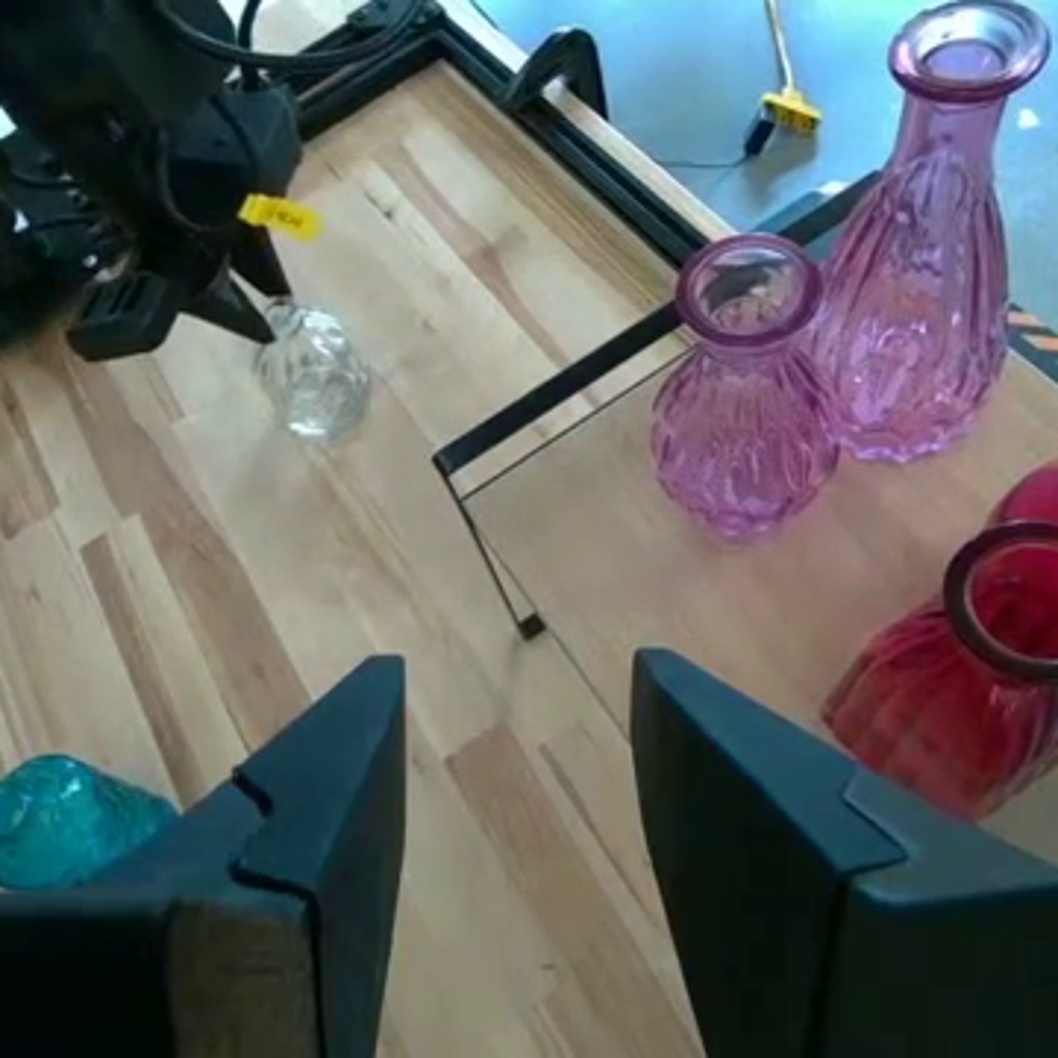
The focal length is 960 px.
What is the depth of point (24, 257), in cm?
70.0
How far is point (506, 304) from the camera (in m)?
0.61
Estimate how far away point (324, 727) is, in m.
0.08
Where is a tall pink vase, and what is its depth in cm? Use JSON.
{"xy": [912, 336], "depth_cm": 29.4}
